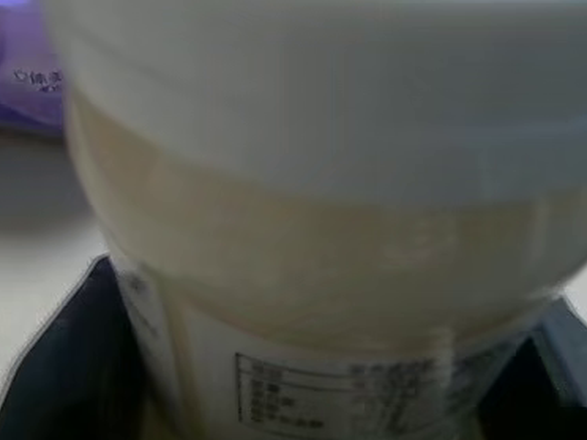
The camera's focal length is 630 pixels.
What's the z-distance of the surface at 198,436 from the camera?
Answer:
3.0 inches
How far is the surface at 379,431 from me, looking through this camera?
Answer:
2.6 inches
How far is the surface at 226,371 from me, looking through this camera?
Answer:
2.4 inches
Distance of the surface at 212,368 from the lens?
Answer:
2.5 inches
The surface at 534,275 from the surface at 198,436, distance?
Answer:
1.8 inches
